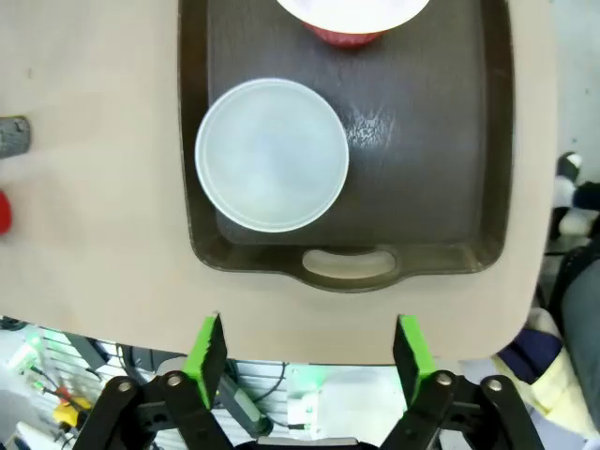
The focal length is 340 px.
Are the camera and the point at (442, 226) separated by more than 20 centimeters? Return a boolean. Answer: true
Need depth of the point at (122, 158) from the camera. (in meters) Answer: Its depth is about 0.307 meters.
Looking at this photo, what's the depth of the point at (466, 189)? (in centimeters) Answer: The camera is 28.9 centimeters from the point at (466, 189).
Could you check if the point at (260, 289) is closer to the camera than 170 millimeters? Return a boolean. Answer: false
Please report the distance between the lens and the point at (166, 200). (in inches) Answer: It's roughly 12.5 inches from the lens.
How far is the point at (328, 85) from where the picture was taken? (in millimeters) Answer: It's about 270 millimeters away.
